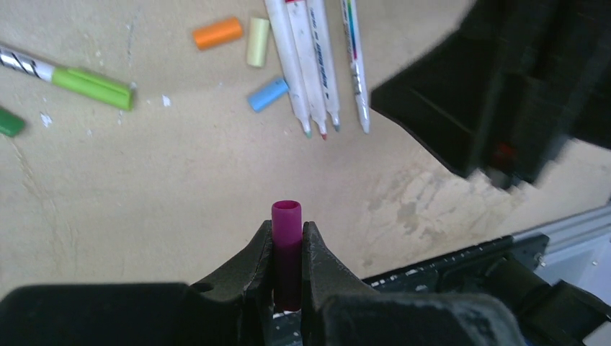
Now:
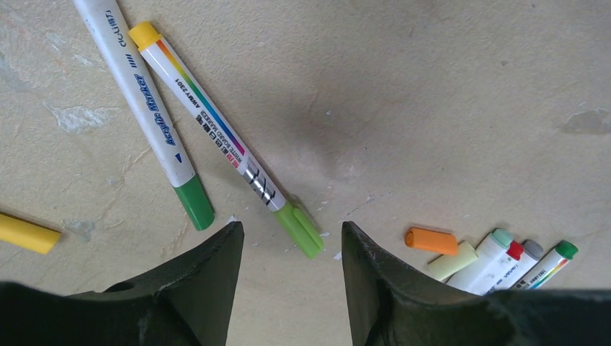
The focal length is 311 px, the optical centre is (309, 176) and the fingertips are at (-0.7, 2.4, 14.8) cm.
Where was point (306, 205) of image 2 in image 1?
[87, 66]
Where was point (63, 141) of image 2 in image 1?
out of view
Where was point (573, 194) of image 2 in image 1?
out of view
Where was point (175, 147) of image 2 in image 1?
out of view
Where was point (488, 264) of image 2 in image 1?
[283, 19]
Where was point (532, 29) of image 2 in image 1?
out of view
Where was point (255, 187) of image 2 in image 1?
[11, 66]
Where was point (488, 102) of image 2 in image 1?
out of view
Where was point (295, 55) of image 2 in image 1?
out of view
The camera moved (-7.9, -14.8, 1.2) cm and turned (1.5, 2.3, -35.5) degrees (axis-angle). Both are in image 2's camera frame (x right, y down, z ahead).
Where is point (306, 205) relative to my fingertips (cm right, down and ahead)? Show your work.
Same point in image 1: (87, 66)
Lens distortion: small
Without the rotation = (87, 66) rotated by (-1.5, -2.3, 35.5) degrees = (177, -41)
Shift in y = -41 - 205 = -246 px
Pixels from centre = -41 - 176 = -217 px
Depth = (focal length × move down - pixels from centre × move ahead) / shift = (311 × (-14.8) - (-217) × 1.2) / (-246) = (-4602.8 - (-260.4)) / (-246) = -4342.4 / (-246) = 17.7 cm
Right of the camera = (x - centre x) × depth / focal length = (306 - 309) × 17.7 / 311 = -0.2 cm
Down from the camera = (y - centre y) × depth / focal length = (205 - 176) × 17.7 / 311 = 1.7 cm
Offset = (right, down, depth) - fingertips = (-0.2, 1.7, 17.7) - (-0.7, 2.4, 14.8) = (0.5, -0.7, 2.9) cm
Between the fingers? no
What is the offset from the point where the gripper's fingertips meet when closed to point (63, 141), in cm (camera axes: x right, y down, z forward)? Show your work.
Same point in image 1: out of view, so can't triangulate
Depth ≈ 14.3 cm
Right of the camera ≈ -11.5 cm
Down from the camera ≈ -1.6 cm
Offset = (right, down, depth) - fingertips = (-11.5, -1.6, 14.3) - (-0.7, 2.4, 14.8) = (-10.8, -4.0, -0.5) cm
Between the fingers? no
